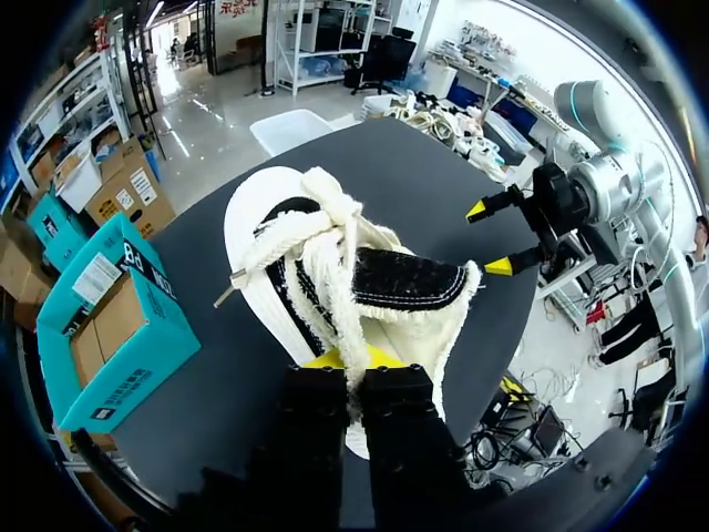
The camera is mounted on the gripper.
<question>What distance is point 185,228 from the camera at? A rough figure will do.</question>
<answer>About 39 centimeters</answer>
<question>distance camera point 372,211
A rough figure will do.</question>
<answer>About 47 centimeters</answer>
<question>What's the camera depth reading for point 237,361? A rough figure will do.</question>
<answer>About 29 centimeters</answer>
<question>Say the depth of point 401,340. A rough figure will do.</question>
<answer>About 12 centimeters</answer>
